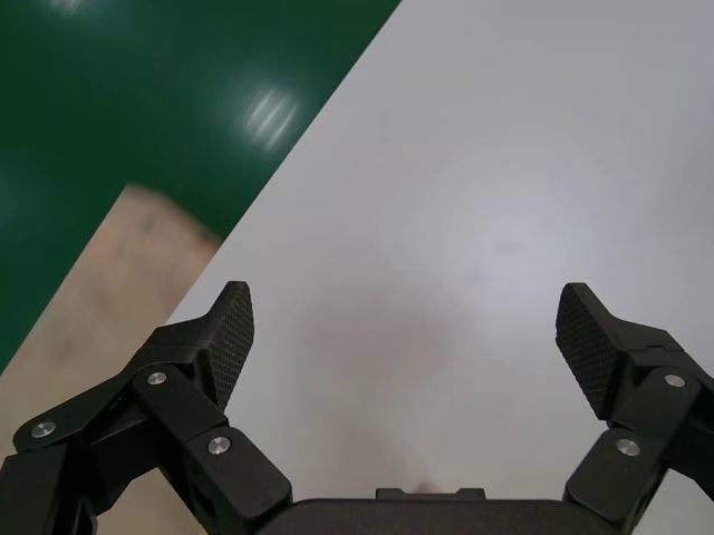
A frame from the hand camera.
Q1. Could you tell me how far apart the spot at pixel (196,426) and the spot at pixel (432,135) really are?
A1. 36.3 cm

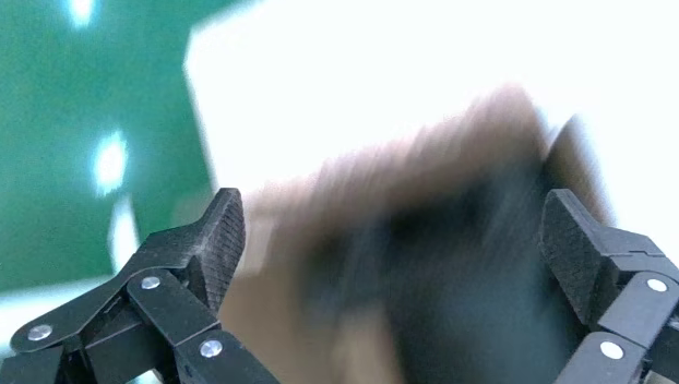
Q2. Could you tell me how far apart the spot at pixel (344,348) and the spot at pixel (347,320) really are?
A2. 3.1 cm

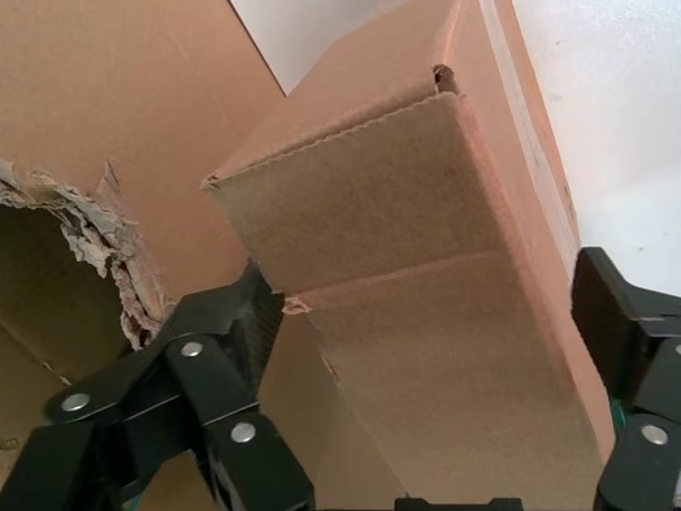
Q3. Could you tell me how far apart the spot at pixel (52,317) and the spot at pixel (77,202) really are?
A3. 33.7 cm

